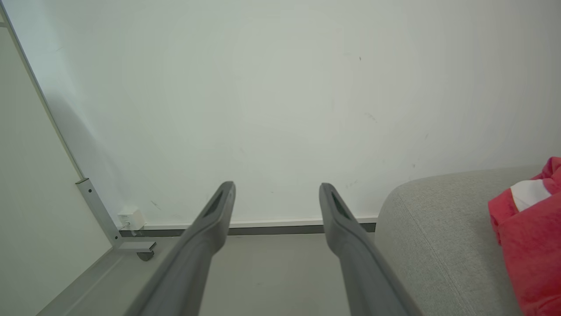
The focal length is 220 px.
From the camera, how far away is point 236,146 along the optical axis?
29.54 inches

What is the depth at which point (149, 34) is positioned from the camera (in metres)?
0.638

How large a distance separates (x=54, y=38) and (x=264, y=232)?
1034 millimetres

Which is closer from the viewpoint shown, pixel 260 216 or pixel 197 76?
pixel 197 76

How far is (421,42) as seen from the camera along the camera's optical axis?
53.0 centimetres

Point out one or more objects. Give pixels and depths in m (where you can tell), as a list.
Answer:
- clothing (533, 246)
- woven seat (429, 246): 0.312 m

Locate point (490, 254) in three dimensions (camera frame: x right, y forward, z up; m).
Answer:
(0.258, 0.251, -0.098)

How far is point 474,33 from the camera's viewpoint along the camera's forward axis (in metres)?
0.499

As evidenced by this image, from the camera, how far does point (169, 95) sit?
2.341 feet

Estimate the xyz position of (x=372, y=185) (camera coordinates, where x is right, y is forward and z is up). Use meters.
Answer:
(0.312, 0.723, -0.035)

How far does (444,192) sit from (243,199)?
64.0 centimetres

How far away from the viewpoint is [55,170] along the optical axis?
69.1 cm

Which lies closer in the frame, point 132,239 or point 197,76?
point 197,76

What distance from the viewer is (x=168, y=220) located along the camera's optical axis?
0.964 meters

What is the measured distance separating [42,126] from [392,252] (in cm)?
106.1

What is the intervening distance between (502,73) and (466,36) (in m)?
0.139

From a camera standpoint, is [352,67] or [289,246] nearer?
[352,67]

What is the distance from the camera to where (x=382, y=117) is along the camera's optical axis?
0.626m
